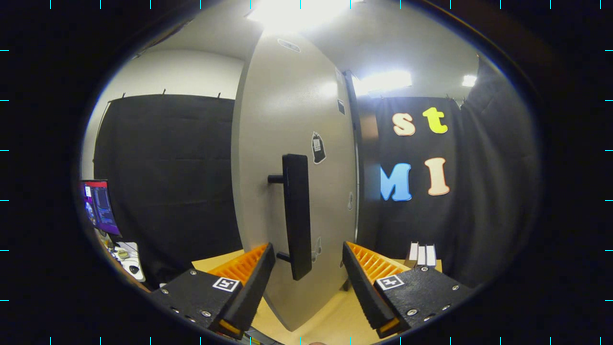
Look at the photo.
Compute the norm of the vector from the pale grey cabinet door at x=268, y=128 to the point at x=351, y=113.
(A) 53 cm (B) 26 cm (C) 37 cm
(C)
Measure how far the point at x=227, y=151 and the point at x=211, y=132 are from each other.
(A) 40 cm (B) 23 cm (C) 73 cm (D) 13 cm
(B)
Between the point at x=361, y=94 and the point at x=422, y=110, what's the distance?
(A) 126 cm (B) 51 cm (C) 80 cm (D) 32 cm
(C)
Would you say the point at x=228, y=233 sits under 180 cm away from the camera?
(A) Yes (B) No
(A)
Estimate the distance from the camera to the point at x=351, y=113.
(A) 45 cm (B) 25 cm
(A)
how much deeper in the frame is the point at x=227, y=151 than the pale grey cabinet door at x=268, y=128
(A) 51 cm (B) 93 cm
(B)
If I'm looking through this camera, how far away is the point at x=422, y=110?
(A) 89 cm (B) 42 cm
(A)
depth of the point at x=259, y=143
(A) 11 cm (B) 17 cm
(B)
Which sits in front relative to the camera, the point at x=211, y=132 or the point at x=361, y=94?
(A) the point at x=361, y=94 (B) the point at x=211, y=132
(A)
